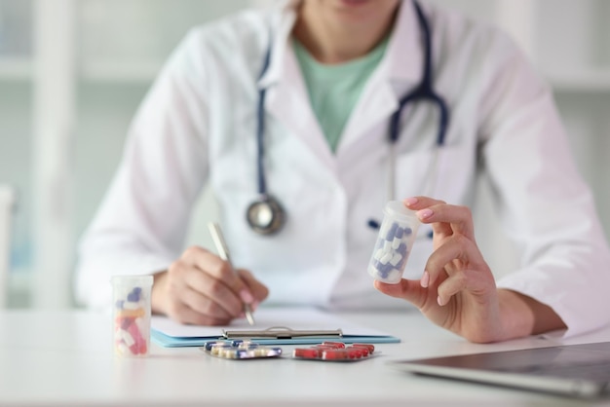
Question: From the camera, how far is the blister pack of pills at (240,350)?
A: 0.62 m
B: 0.37 m
C: 1.80 m
D: 1.06 m
Answer: D

Question: Camera distance of point (236,163)?
A: 1.65 m
B: 1.14 m
C: 0.78 m
Answer: A

Question: The pen at (227,258) closer than the stethoscope chest piece?
A: No
B: Yes
Answer: B

Question: delta depth point (317,87) vs the blue clipboard at (270,329)?
A: 0.87 m
B: 1.51 m
C: 0.50 m
Answer: C

Question: Identify whichever of the small plastic container at (131,314) and point (394,192) lies farther from the camera.
A: point (394,192)
B: the small plastic container at (131,314)
Answer: A

Question: For this image, determine the depth of point (363,132).
A: 7.12 m
B: 1.61 m
C: 3.39 m
D: 0.77 m
Answer: B

Question: How far are the stethoscope chest piece at (265,215) and the blue clipboard at (270,329) from each other?
A: 0.43 m
B: 0.25 m
Answer: A

